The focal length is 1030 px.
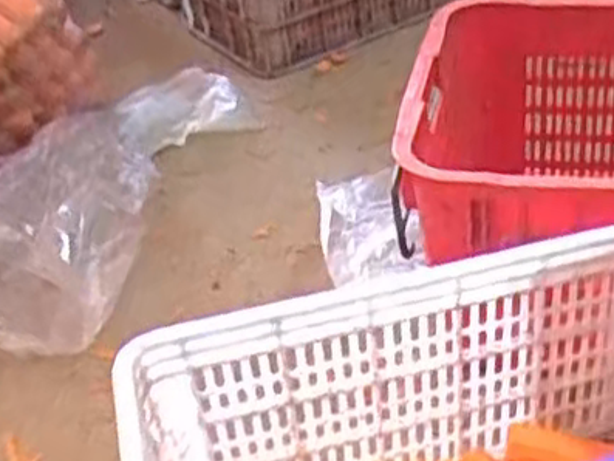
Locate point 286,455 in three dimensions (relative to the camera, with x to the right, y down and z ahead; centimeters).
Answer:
(-2.0, 22.2, 101.2)

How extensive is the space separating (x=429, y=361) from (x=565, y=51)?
0.640 m

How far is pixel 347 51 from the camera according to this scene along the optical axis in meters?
2.105

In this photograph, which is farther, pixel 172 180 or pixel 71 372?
pixel 172 180

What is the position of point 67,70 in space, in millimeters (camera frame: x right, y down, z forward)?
(-409, -274, 1797)

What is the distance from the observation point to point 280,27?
206.3 cm

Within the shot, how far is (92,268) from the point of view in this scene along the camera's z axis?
143.5 centimetres

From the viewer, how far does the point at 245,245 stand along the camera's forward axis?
5.010ft

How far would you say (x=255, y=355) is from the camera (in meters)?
0.926

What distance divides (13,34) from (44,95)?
13.8cm

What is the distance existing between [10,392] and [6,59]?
61.3cm

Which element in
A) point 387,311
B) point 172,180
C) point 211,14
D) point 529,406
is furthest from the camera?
point 211,14

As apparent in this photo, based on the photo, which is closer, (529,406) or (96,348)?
(529,406)

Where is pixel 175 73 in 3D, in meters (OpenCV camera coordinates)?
(-0.262, -0.314, 2.090)

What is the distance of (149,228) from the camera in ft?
5.206

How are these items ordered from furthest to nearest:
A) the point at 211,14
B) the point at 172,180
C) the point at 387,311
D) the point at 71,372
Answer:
the point at 211,14
the point at 172,180
the point at 71,372
the point at 387,311

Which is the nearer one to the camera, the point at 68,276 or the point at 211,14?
the point at 68,276

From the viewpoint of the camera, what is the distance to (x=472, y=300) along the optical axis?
94.9 centimetres

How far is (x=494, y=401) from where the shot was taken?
3.409 feet

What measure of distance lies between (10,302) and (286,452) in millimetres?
551

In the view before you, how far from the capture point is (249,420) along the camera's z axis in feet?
3.182

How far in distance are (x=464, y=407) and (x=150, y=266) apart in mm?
634

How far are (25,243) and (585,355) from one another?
738 millimetres
